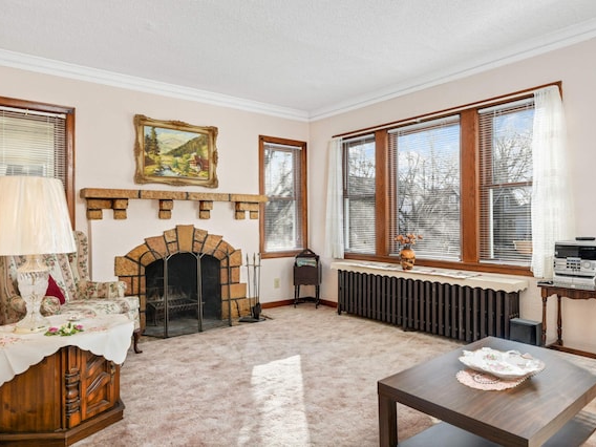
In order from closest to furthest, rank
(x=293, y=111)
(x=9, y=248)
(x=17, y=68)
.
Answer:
(x=9, y=248) < (x=17, y=68) < (x=293, y=111)

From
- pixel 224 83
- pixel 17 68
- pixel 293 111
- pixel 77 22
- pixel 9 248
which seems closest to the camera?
pixel 9 248

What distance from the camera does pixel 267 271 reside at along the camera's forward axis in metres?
5.60

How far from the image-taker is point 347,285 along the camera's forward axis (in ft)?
17.0

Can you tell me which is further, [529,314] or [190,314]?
[190,314]

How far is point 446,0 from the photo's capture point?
9.55ft

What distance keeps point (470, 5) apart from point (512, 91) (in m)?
1.19

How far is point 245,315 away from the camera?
518 cm

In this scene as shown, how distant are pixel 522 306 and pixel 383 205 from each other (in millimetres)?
1920

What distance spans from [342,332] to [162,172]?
272 centimetres

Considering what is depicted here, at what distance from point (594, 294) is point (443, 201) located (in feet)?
5.60

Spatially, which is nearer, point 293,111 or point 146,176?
point 146,176

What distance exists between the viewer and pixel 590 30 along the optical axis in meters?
3.31

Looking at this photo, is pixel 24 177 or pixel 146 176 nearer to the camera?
pixel 24 177

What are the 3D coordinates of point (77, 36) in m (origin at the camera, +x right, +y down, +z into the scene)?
(-1.87, -1.59, 3.44)

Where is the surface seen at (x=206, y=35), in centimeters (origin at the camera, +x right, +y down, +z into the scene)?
(-78, -159, 344)

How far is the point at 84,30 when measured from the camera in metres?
3.35

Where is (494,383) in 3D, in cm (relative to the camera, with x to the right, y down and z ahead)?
(92, 74, 189)

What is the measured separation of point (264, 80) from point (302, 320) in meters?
2.85

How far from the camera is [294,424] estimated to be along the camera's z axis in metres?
2.40

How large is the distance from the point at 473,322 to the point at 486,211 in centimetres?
111

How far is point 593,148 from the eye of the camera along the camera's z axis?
3.34 meters

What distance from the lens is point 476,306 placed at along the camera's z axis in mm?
3846
